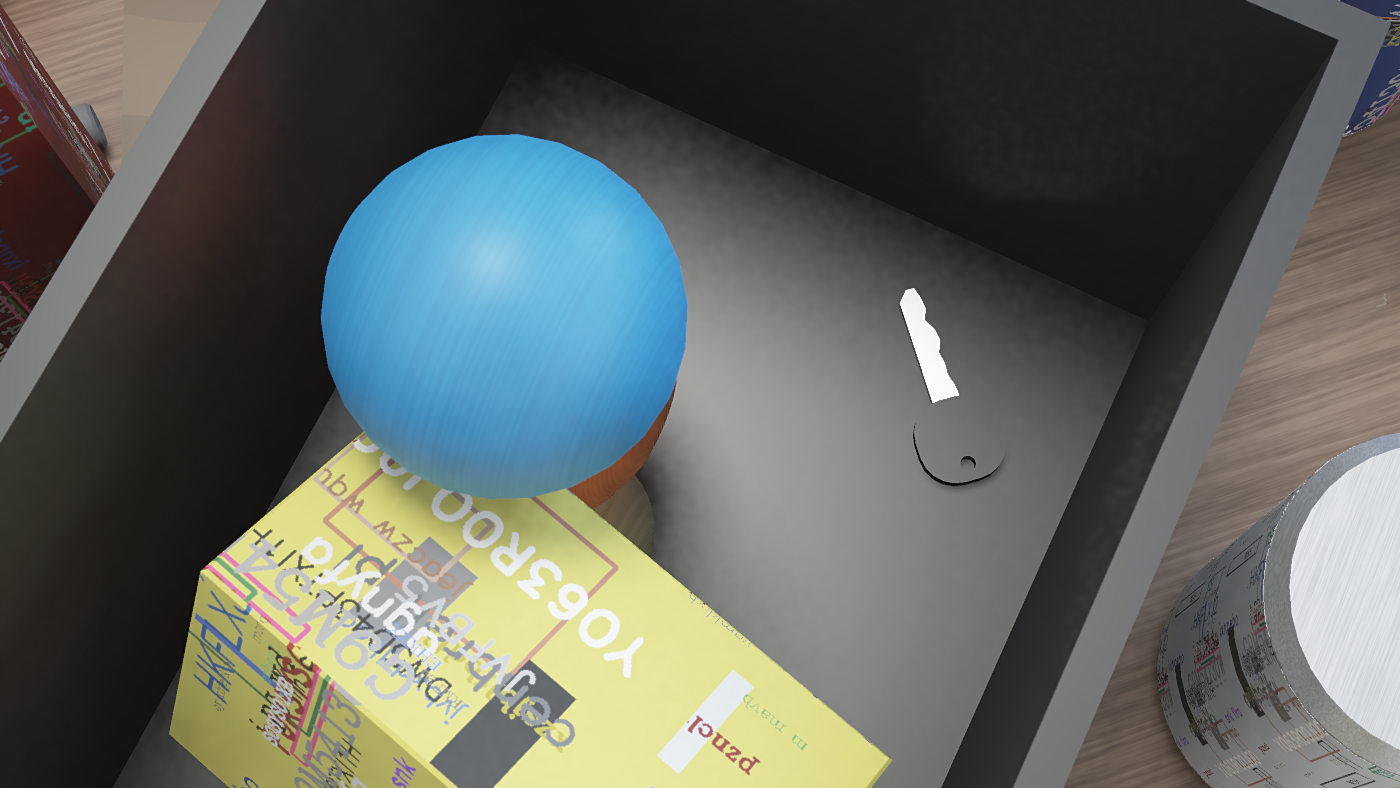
Q1. Tell me the distance from the camera to the key at column 949, row 412. In mm, please. Reply in plain English.
A1. About 539 mm.

Q2. What's the depth of the ball at column 504, row 316 in this frame? In mm, please. Reply in plain English.
A2. Approximately 357 mm.

Q3. Tell me the distance from the viewpoint to the point at column 373, row 516. In mm, please. Reply in plain English.
A3. 399 mm, roughly.

